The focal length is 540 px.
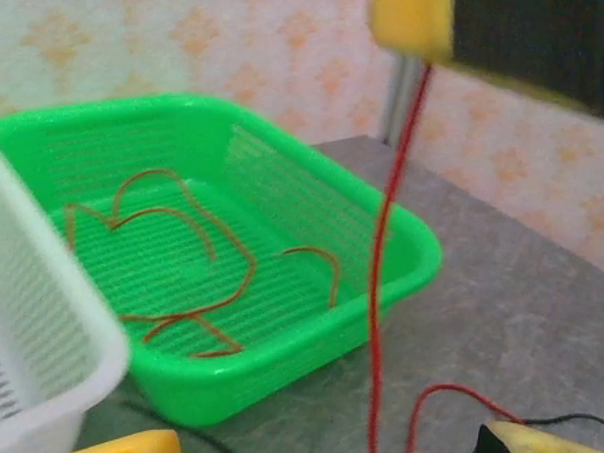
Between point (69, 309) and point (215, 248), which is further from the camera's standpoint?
point (215, 248)

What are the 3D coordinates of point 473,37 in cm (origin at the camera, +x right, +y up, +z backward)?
(3.7, 4.0, -11.6)

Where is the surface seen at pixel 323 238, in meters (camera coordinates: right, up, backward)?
(0.020, -0.012, -0.510)

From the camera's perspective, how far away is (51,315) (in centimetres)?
32.7

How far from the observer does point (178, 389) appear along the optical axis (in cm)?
31.4

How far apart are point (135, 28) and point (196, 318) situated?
0.30 m

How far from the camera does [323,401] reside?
0.39 m

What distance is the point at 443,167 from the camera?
827 millimetres

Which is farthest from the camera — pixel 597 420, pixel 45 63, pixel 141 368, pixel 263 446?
pixel 45 63

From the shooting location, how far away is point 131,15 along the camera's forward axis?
1.782 ft

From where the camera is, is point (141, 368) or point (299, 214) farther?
point (299, 214)

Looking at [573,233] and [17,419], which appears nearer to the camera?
[17,419]

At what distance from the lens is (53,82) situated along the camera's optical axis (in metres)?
0.53

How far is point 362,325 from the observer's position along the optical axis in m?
0.39

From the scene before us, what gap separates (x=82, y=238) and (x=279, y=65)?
12.88 inches

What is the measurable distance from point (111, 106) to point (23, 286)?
254mm

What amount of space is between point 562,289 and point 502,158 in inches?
9.68

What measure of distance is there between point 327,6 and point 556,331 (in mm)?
470

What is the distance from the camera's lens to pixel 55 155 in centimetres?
53.0

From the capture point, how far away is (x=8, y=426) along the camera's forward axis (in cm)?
22.8

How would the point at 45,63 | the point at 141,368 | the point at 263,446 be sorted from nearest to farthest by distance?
the point at 141,368, the point at 263,446, the point at 45,63

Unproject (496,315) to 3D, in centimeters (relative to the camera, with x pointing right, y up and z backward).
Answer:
(18.8, -8.6, -50.6)

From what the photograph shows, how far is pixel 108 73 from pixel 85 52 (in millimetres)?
30
